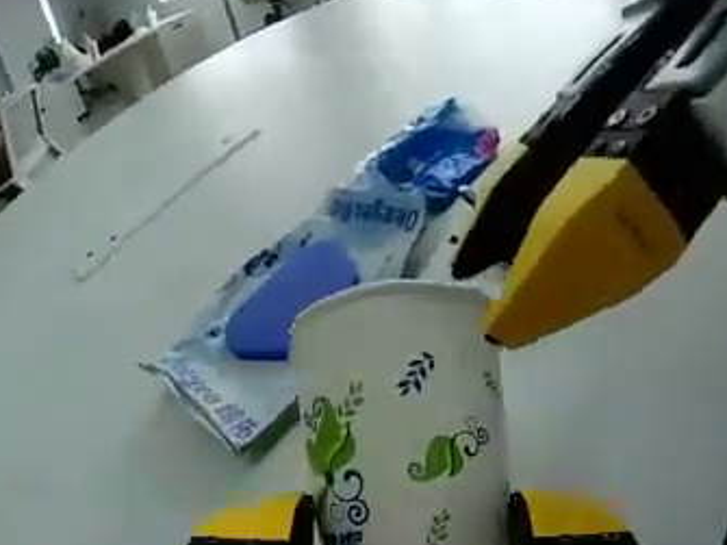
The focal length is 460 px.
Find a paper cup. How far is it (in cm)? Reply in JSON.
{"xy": [396, 370], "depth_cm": 10.4}
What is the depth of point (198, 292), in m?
0.340
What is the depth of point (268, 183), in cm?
43.4
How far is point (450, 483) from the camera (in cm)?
9.7
